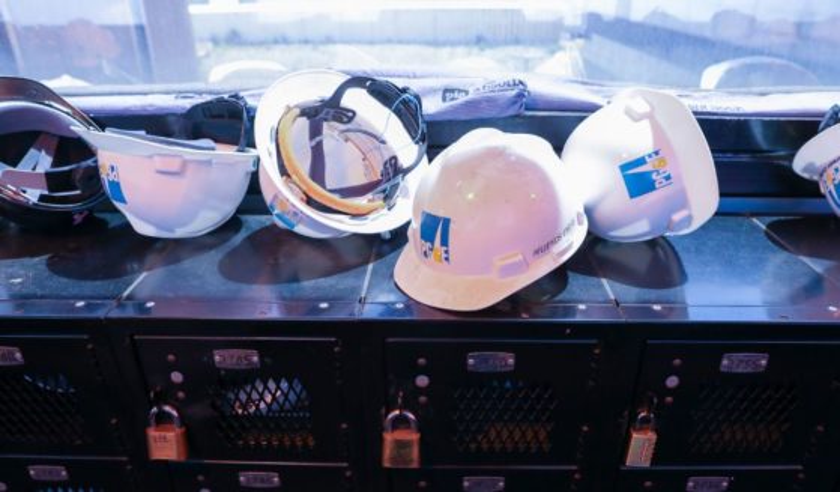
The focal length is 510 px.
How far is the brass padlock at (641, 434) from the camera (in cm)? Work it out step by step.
Edges: (647, 408), (637, 467)
Real size ~ 9.6 cm
Size in pixels = sqrt((647 - 637)**2 + (467 - 408)**2) = 60 px
Depth = focal length * real size / size in pixels = 510 * 9.6 / 60 = 81.6 cm
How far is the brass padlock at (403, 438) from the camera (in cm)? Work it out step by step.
Edges: (401, 409), (400, 468)
Real size ~ 9.7 cm
Size in pixels = sqrt((401 - 400)**2 + (468 - 409)**2) = 59 px
Depth = focal length * real size / size in pixels = 510 * 9.7 / 59 = 83.8 cm
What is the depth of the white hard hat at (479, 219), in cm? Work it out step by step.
Edges: (407, 228), (588, 228)
Real size ~ 27.3 cm
Size in pixels = 588 - 407 = 181 px
Depth = focal length * real size / size in pixels = 510 * 27.3 / 181 = 76.9 cm
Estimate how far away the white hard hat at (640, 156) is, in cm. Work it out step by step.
Edges: (562, 161), (714, 162)
Real size ~ 25.4 cm
Size in pixels = sqrt((714 - 562)**2 + (162 - 161)**2) = 152 px
Depth = focal length * real size / size in pixels = 510 * 25.4 / 152 = 85.2 cm
